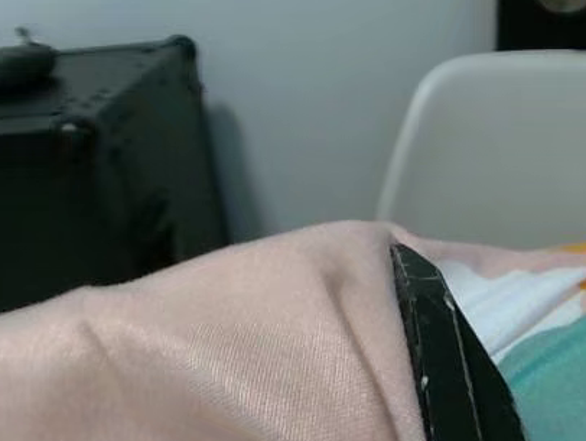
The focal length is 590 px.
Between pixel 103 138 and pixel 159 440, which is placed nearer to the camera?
pixel 159 440

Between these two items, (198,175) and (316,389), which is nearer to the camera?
(316,389)

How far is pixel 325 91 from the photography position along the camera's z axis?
0.780 metres

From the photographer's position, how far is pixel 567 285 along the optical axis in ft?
0.389

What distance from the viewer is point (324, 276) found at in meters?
0.088

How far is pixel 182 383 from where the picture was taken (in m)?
0.082

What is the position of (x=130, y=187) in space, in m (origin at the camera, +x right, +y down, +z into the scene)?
(-0.140, -0.029, 0.515)

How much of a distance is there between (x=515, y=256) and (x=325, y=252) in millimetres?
67

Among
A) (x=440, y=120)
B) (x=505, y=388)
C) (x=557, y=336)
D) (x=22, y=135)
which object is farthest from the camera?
(x=440, y=120)

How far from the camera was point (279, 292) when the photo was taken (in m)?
0.086

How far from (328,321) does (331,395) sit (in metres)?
0.011

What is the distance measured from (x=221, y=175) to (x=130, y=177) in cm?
35.0

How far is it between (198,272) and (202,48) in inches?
28.30

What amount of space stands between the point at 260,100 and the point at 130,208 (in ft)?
1.106

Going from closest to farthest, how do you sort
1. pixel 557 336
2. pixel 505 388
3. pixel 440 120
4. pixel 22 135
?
pixel 505 388 → pixel 557 336 → pixel 22 135 → pixel 440 120

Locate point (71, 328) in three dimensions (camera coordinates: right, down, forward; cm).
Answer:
(-3.5, 1.7, 9.6)

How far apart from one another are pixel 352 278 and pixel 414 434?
2.7 centimetres

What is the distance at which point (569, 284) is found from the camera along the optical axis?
0.119m

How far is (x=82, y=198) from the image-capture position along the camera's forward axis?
45.6 cm

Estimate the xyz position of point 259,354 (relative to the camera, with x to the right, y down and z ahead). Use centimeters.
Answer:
(-0.4, 1.8, 7.7)

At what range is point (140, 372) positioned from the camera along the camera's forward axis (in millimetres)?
87

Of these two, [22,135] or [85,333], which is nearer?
[85,333]

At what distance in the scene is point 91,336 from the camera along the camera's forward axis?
9.3 cm
